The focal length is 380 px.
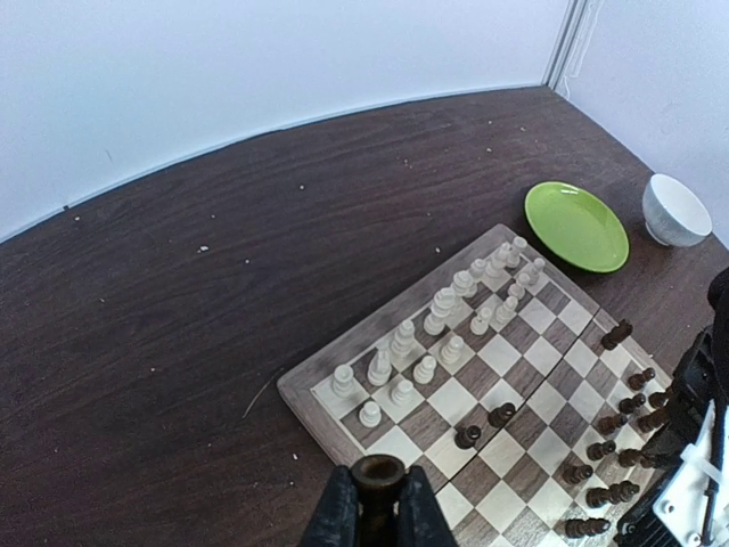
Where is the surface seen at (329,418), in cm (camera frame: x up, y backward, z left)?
(-10.0, -27.3, 3.4)

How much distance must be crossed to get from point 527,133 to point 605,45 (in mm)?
338

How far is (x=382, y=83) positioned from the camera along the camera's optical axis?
0.575 meters

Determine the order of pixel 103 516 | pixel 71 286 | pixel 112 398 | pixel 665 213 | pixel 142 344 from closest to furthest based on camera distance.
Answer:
pixel 103 516, pixel 112 398, pixel 142 344, pixel 71 286, pixel 665 213

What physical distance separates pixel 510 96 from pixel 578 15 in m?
0.270

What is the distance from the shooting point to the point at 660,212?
0.413 meters

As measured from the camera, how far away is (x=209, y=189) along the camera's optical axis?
1.438 feet

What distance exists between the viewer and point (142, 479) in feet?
0.813

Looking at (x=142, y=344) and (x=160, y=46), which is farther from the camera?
(x=160, y=46)

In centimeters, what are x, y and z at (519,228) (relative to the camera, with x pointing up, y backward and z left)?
(6.7, -43.9, -17.6)

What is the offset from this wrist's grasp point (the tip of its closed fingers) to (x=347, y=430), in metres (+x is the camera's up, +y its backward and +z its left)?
(-0.055, -0.176, 0.021)

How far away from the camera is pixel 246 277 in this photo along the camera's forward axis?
36.9 cm

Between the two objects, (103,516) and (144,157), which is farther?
(144,157)

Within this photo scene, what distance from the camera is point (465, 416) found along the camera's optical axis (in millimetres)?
281

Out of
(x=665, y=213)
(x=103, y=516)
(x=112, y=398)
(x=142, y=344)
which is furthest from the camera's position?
(x=665, y=213)

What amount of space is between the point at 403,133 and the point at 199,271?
0.345m

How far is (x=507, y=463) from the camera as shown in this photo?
0.260m

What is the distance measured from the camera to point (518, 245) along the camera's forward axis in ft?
1.150

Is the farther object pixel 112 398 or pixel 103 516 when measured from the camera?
pixel 112 398

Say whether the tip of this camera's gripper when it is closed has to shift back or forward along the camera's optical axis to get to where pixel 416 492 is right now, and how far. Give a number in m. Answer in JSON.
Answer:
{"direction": "back", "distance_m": 0.017}

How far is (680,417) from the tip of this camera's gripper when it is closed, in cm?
19.5

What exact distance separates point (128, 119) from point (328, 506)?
53.0cm

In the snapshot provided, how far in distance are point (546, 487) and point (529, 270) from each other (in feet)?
0.665

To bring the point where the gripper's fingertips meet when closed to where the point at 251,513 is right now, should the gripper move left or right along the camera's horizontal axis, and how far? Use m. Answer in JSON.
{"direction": "left", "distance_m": 0.095}

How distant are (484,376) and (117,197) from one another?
486mm

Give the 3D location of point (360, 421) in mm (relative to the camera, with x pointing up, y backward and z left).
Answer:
(-102, -273, 11)

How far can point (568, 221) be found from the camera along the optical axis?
0.448 metres
